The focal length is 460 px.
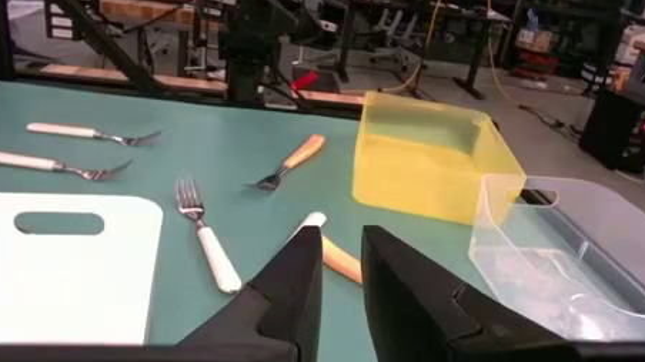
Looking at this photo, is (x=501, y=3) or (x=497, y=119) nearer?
(x=497, y=119)

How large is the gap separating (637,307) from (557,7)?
4058 mm

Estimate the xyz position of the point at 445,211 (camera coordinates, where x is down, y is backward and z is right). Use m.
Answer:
(0.030, -0.469, 0.123)

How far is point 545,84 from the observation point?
407.8cm

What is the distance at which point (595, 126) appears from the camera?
3.086 meters

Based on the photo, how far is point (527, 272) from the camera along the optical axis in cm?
37.2

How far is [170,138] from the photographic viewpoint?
1.664ft

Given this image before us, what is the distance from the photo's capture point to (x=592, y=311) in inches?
12.17

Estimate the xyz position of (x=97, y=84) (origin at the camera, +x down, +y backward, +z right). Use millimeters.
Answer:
(-142, -668, -332)

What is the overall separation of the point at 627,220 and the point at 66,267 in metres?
0.477

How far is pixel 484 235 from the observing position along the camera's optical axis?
0.422 meters

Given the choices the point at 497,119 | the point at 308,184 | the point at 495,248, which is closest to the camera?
the point at 495,248

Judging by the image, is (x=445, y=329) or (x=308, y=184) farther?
(x=308, y=184)

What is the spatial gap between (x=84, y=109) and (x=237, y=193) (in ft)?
0.820

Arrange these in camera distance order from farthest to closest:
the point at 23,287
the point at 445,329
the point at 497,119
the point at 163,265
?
1. the point at 497,119
2. the point at 163,265
3. the point at 23,287
4. the point at 445,329

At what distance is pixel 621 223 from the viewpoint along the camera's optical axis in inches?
17.72

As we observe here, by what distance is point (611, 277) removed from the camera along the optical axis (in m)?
0.415

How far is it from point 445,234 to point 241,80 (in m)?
0.382

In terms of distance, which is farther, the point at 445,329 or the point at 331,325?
the point at 331,325

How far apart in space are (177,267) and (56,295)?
0.081 m

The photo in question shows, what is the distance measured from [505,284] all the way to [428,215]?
0.340ft

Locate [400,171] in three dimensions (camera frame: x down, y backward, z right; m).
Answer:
(-0.010, -0.463, 0.077)

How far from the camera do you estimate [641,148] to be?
290.1 cm
